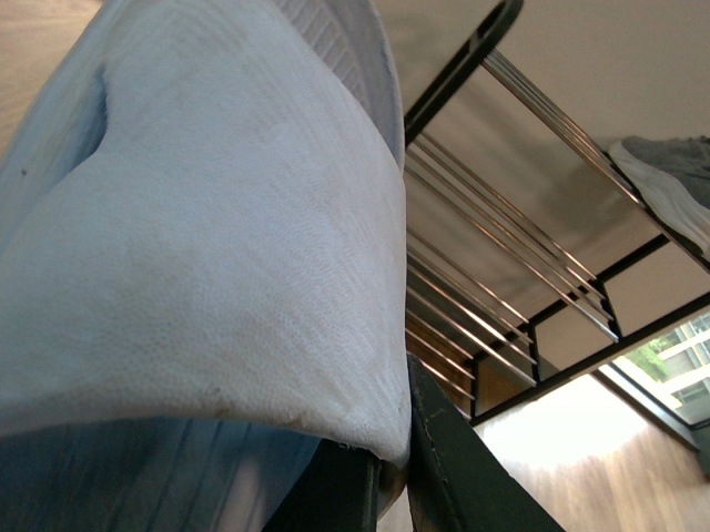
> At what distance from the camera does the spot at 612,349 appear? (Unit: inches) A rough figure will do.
It's 26 in away.
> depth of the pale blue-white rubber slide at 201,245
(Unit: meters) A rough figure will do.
I'd estimate 0.06 m.
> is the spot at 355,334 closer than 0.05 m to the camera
no
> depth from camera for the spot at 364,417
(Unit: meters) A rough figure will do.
Its depth is about 0.07 m.
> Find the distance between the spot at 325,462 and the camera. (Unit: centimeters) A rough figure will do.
Looks like 6 cm.
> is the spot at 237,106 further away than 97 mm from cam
no
